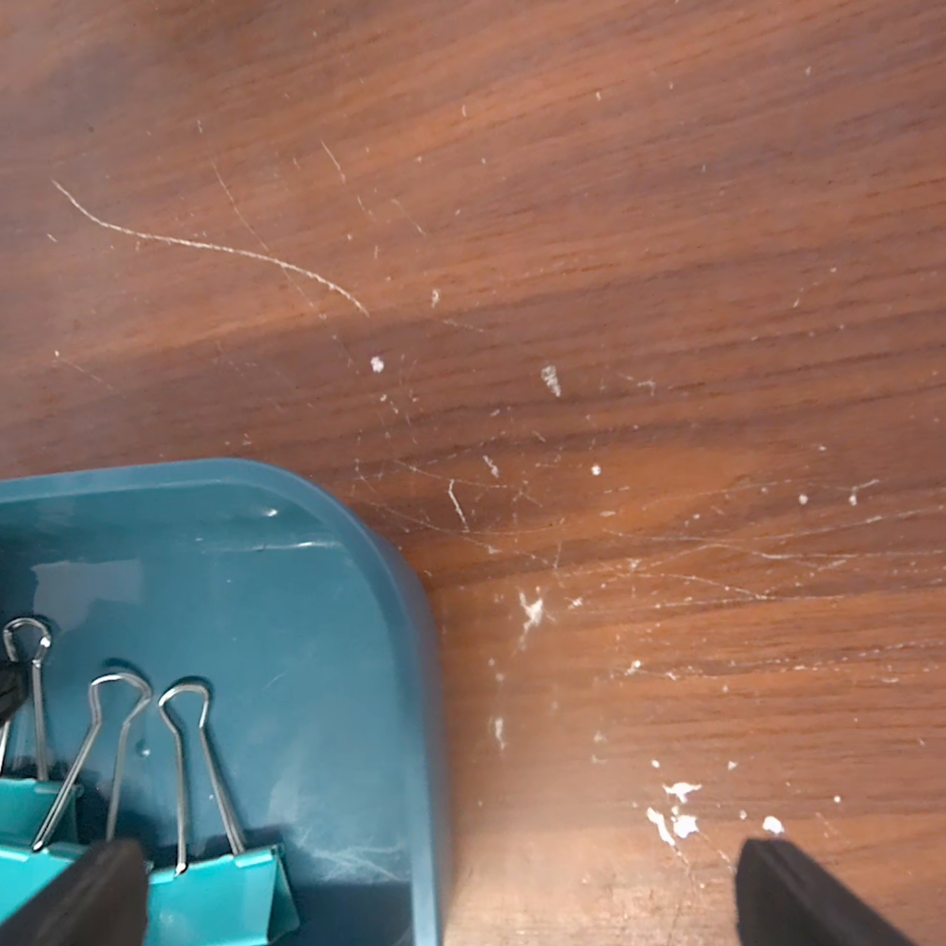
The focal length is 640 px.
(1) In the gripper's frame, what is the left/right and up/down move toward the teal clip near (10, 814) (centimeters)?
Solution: Left: 15.0 centimeters, then down: 11.1 centimeters
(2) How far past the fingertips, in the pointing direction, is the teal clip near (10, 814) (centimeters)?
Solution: 10.3 centimeters
